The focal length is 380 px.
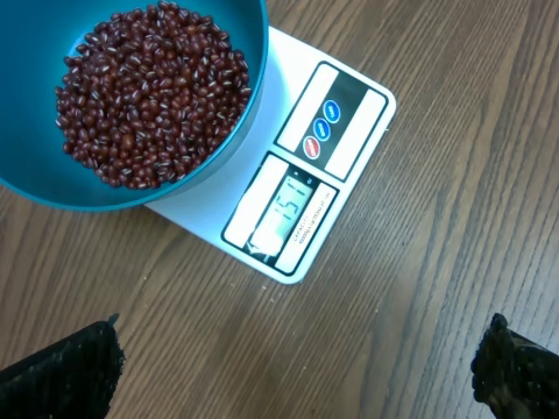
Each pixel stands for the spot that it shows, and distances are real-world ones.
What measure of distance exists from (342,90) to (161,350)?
221 millimetres

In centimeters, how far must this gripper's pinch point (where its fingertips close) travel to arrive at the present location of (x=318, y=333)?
17.1

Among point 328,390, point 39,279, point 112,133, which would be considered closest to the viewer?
point 112,133

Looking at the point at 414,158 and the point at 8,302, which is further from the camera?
the point at 8,302

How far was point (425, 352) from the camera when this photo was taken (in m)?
0.25

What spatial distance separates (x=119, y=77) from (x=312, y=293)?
18.4 centimetres

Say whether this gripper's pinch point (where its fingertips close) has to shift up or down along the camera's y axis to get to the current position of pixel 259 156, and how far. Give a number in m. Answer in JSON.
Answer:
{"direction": "up", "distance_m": 0.070}

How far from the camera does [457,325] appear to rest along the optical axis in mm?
247

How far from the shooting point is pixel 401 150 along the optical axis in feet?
0.87

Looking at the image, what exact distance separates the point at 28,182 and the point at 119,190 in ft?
0.16

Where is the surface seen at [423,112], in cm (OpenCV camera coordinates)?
(10.4, -7.0, 26.5)

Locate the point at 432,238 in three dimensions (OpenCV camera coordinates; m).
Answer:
(0.106, 0.020, 0.255)

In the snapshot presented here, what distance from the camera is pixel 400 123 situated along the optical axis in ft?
0.87

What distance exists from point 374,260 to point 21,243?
10.20 inches

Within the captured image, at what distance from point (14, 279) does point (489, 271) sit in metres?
0.34

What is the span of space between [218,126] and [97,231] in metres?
0.13

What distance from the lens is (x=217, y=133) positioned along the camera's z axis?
23.0 centimetres

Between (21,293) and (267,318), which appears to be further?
(21,293)

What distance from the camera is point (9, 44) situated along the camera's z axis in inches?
8.93

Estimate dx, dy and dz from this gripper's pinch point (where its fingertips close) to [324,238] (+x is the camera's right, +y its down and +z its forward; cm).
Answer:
(2.5, -1.5, 15.6)

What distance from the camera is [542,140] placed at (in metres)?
0.25

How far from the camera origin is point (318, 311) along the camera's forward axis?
25.9 centimetres

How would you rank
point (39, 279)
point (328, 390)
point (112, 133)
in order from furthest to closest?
point (39, 279) > point (328, 390) > point (112, 133)

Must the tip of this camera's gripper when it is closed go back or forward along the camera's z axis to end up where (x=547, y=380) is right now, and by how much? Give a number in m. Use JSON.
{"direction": "back", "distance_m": 0.027}

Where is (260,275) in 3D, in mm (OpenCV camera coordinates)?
(-13, 46, 267)

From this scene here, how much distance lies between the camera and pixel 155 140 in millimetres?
230

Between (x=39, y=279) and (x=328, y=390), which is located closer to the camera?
(x=328, y=390)
